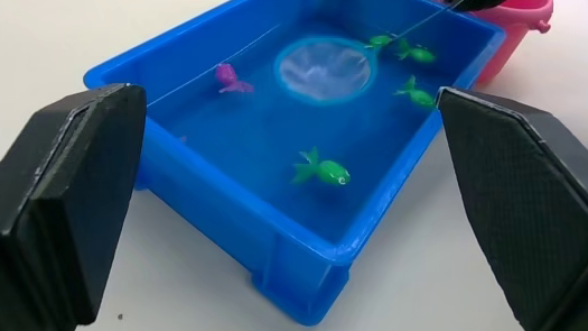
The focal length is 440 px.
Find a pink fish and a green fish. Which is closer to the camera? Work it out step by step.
Pink fish: pixel (227, 76), depth ≈ 34.4 cm
Green fish: pixel (329, 171), depth ≈ 28.5 cm
Depths: 28.5 < 34.4
Closer to the camera: green fish
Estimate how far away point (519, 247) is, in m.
0.070
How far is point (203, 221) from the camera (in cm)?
24.8
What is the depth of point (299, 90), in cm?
36.2
